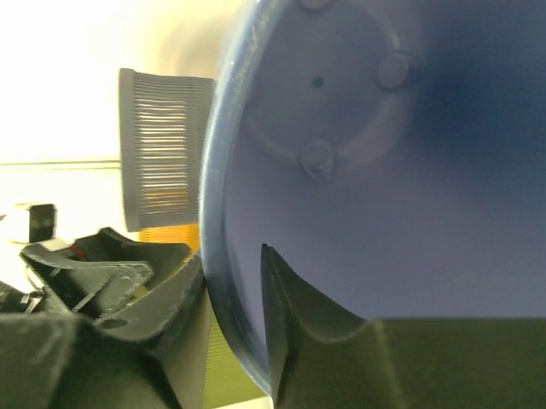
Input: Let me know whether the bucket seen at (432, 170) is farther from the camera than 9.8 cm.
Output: yep
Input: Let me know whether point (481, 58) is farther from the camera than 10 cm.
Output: yep
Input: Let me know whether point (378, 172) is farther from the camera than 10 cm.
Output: yep
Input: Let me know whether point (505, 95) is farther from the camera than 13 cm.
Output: yep
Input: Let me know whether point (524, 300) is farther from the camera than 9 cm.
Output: yep
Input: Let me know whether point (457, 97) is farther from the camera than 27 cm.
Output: nope
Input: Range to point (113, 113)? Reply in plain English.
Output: 80.1 cm or so.
